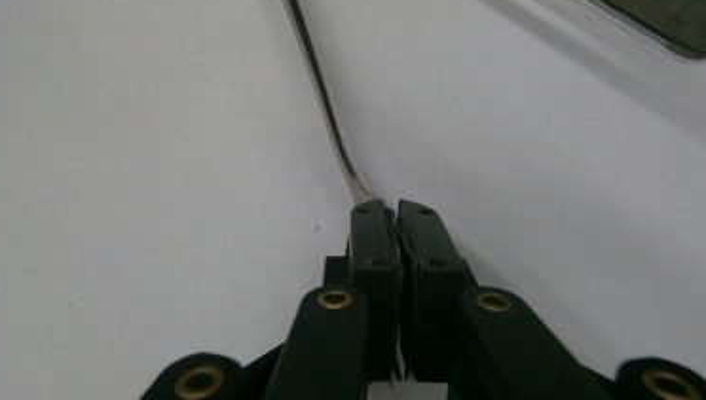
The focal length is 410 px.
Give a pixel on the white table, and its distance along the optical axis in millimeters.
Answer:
(109, 165), 141 millimeters

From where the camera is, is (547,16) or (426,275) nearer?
(426,275)

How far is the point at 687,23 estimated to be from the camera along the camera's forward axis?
0.151m

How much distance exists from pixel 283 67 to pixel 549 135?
97mm

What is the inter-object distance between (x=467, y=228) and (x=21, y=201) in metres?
0.147

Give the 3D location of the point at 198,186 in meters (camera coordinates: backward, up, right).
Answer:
(-0.136, 0.004, -0.051)

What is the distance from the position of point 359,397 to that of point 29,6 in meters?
0.220

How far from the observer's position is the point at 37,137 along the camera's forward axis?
148 millimetres

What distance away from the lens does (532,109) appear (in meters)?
0.143

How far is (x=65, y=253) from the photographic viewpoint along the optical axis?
0.421 feet

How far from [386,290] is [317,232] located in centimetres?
5.5

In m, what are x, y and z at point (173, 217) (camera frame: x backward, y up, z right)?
(-0.132, -0.005, -0.058)

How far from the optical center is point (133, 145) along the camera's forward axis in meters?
0.144

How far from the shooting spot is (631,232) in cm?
12.2

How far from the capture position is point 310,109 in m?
0.147

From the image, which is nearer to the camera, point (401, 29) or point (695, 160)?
point (695, 160)

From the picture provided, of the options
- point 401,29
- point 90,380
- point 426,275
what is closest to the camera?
point 426,275

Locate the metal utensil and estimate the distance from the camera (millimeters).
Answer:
[319, 84], 151 millimeters

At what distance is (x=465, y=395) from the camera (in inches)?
2.71
